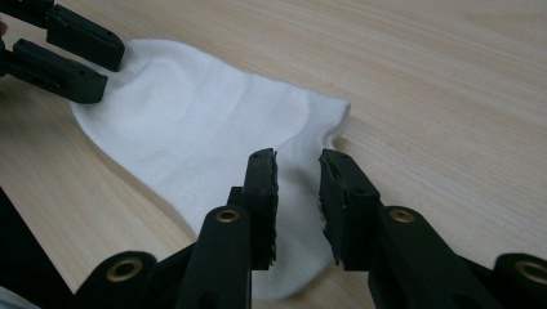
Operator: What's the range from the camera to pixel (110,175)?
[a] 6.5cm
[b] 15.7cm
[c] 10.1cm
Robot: b
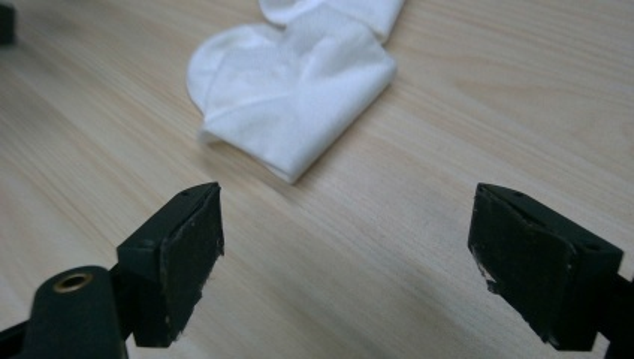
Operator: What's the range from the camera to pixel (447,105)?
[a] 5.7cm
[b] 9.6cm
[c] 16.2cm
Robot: c
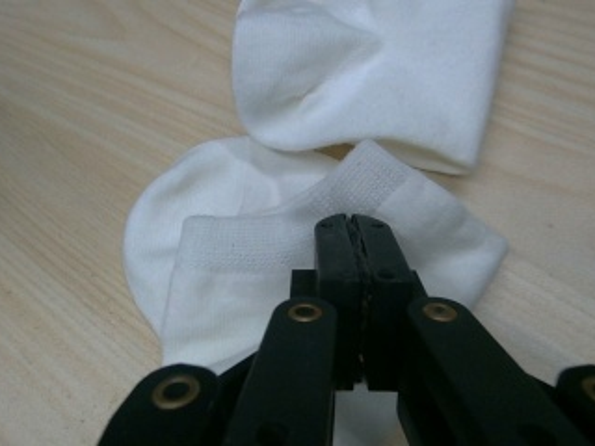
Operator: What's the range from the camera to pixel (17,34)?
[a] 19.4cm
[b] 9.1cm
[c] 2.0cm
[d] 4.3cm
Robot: a
